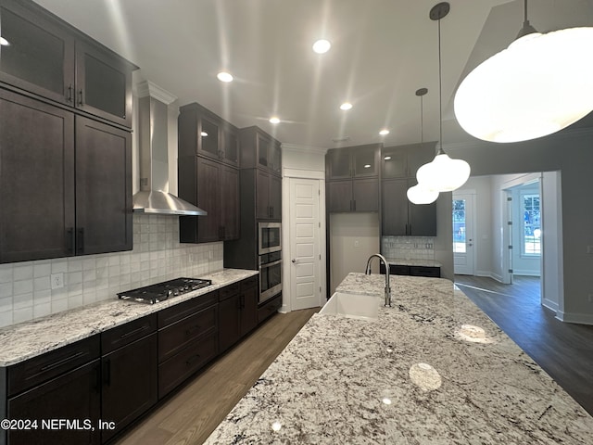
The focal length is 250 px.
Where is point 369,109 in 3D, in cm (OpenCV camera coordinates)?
(87, -135, 296)

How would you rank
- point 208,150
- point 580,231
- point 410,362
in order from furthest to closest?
point 580,231
point 208,150
point 410,362

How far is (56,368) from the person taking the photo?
1369mm

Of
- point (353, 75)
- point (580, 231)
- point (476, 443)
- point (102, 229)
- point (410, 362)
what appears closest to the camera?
point (476, 443)

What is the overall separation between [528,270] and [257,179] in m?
8.01

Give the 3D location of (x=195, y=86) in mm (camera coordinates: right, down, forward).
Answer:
(-982, -1327, 2414)

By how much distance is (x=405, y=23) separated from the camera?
166cm

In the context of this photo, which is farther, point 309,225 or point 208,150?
point 309,225

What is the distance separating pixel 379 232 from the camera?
14.5 feet

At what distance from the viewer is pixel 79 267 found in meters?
1.96

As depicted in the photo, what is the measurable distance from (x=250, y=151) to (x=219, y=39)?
68.8 inches

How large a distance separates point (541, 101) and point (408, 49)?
165 cm

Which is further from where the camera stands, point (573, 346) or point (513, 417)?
point (573, 346)

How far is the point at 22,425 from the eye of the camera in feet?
4.10

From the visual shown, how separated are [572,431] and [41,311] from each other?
2755 mm

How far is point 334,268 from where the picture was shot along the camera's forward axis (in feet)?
15.9

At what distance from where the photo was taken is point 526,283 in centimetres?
611

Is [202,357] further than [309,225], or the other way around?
[309,225]

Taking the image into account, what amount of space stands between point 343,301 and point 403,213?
275 cm

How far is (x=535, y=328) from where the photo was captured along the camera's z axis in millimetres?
3623

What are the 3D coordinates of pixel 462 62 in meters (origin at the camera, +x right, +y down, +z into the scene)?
(1.40, -1.35, 2.08)

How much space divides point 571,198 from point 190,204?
5.51 metres

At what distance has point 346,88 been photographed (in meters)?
2.48
